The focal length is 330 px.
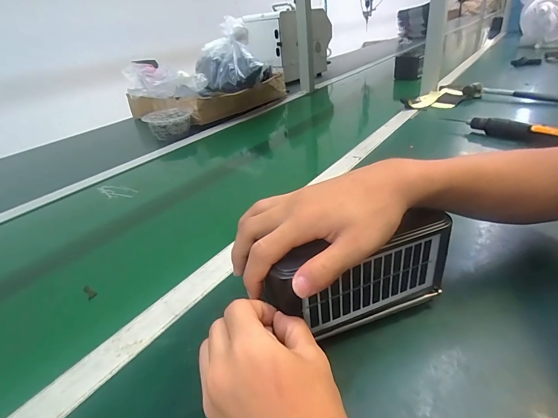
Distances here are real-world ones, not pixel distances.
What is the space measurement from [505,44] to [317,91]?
5.390ft

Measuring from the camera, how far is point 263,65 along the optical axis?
98.7 centimetres

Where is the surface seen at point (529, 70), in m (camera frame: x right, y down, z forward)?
(1.006, -0.559, 1.321)

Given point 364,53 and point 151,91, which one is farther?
point 364,53

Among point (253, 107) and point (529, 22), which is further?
point (529, 22)

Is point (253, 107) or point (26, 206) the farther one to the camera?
point (253, 107)

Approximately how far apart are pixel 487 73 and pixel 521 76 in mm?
941

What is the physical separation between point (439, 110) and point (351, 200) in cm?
80.5

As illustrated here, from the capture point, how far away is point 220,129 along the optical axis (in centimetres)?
97.5

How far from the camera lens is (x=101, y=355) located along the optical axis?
0.317m

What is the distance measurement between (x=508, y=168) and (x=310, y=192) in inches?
7.49

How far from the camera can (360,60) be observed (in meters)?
2.492

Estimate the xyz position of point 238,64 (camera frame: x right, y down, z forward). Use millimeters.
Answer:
(-132, -470, 1056)

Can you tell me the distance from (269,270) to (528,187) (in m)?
0.256

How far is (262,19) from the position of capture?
141.4 centimetres

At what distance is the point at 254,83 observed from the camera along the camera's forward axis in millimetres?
1023

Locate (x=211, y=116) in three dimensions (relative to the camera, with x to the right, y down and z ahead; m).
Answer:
(-0.208, -0.286, 1.011)

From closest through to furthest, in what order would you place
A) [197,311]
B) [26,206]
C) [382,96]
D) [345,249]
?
[345,249], [197,311], [26,206], [382,96]

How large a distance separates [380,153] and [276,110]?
58.2cm

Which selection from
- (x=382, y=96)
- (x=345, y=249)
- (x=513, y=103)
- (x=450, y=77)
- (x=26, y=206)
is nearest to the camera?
(x=345, y=249)

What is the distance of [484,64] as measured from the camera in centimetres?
211.8

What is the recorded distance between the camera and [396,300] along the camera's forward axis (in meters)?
0.315

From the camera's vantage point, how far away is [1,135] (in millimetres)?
1920
